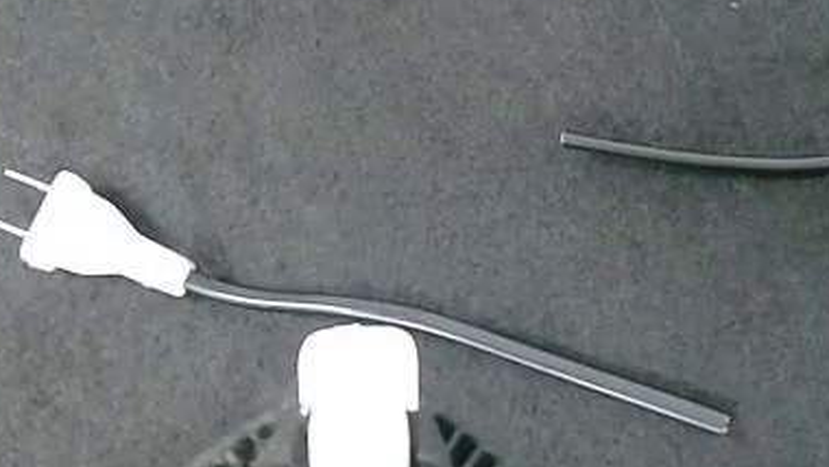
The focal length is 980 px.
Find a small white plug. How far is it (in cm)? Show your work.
Location: (79, 232)
Opposite edges: (66, 270), (114, 206)
Span in the image = sqrt((114 - 66)^2 + (270 - 206)^2) = 80 px
Physical span: about 2.0 cm
Depth = focal length * physical span / span in the image = 980 * 2.0 / 80 = 24.5 cm
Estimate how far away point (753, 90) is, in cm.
21.5
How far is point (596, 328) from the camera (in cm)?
21.7
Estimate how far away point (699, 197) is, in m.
0.215
